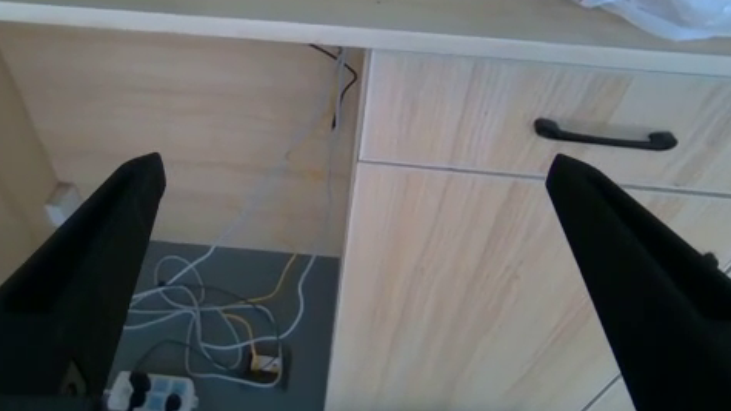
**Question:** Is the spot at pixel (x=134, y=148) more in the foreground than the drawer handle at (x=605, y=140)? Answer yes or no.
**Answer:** No

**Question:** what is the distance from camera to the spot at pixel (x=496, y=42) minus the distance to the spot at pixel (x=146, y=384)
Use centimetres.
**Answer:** -65.5 cm

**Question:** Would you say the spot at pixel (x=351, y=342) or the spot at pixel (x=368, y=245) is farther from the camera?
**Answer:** The spot at pixel (x=351, y=342)

